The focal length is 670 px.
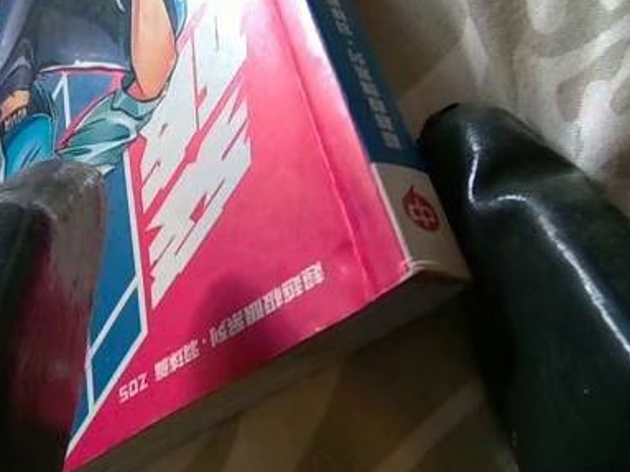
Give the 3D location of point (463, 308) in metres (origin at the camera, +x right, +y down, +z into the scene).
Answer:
(0.020, 0.010, 0.091)

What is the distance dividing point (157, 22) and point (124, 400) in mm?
81

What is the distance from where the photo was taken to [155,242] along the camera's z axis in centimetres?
12.4

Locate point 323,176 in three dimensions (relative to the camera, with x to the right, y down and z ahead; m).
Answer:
(0.001, -0.008, 0.091)

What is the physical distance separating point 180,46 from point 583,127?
0.273 ft

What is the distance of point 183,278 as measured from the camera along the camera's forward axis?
0.371 feet

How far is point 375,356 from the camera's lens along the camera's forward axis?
97 mm

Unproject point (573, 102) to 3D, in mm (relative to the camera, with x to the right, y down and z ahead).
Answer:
(34, -18, 89)

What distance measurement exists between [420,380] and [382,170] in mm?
30

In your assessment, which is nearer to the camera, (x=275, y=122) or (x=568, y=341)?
(x=568, y=341)

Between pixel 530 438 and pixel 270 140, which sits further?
pixel 270 140

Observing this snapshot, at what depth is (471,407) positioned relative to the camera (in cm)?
8.9

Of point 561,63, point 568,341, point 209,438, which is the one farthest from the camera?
point 209,438

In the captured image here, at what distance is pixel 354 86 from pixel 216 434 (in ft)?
0.216

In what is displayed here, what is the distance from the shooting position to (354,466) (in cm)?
9.8

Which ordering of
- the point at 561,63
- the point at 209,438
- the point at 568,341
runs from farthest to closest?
the point at 209,438 → the point at 561,63 → the point at 568,341

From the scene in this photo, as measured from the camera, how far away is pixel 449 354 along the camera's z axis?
9.2 centimetres

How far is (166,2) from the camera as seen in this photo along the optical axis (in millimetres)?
142

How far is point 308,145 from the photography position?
0.097 metres

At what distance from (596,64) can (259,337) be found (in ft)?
0.194

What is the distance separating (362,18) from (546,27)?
0.034m

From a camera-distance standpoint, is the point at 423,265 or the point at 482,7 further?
the point at 482,7

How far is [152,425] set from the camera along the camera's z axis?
4.28 inches
